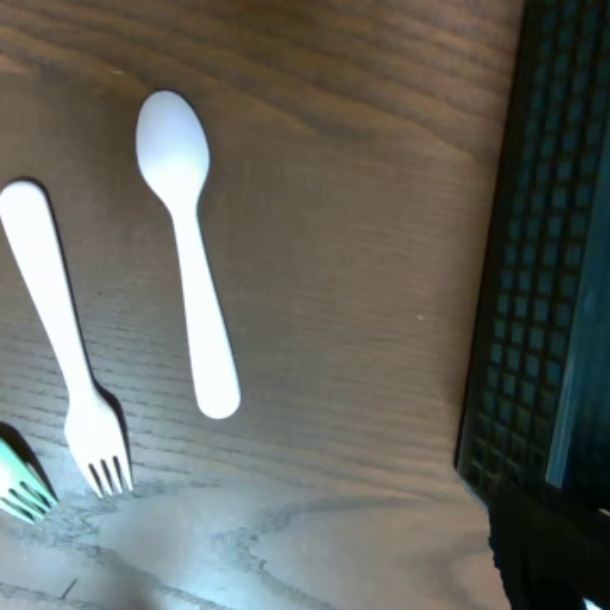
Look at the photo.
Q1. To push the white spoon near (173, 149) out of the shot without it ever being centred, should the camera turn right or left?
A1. right

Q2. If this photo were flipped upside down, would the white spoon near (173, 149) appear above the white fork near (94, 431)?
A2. no

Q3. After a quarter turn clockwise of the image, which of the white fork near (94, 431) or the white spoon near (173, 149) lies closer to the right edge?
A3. the white spoon

